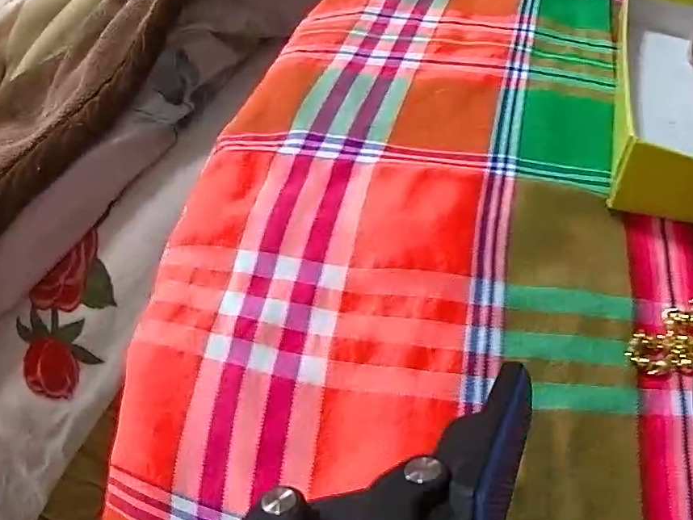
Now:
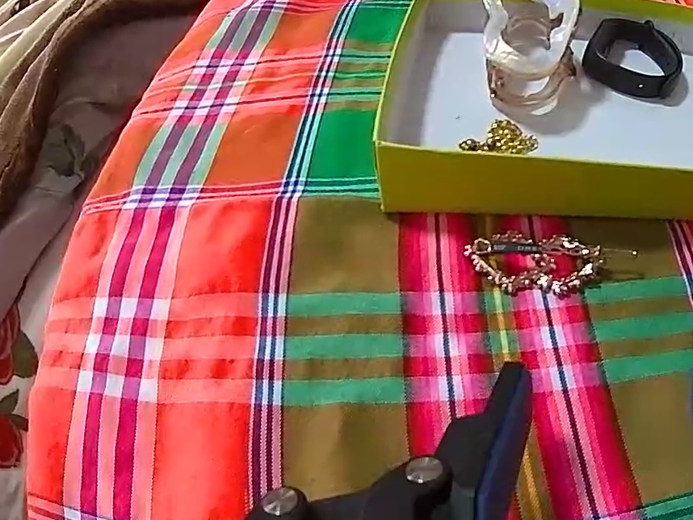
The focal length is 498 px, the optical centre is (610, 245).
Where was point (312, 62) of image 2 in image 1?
[504, 33]
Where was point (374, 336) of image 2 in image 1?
[603, 341]
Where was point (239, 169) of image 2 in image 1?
[431, 134]
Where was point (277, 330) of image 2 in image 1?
[493, 322]
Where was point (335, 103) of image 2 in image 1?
[538, 82]
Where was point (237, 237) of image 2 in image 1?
[440, 210]
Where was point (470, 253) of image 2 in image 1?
out of view
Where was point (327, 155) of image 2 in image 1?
[536, 136]
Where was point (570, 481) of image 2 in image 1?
out of view
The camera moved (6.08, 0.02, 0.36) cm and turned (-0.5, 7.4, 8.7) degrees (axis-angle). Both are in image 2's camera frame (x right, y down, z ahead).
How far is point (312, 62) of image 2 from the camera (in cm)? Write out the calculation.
Same point in image 1: (504, 33)
Lens distortion: too large to triangulate
Depth by eye ~ 21.9 cm
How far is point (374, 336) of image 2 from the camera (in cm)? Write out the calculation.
Same point in image 1: (603, 341)
Lens distortion: too large to triangulate
Depth by eye ~ 14.9 cm
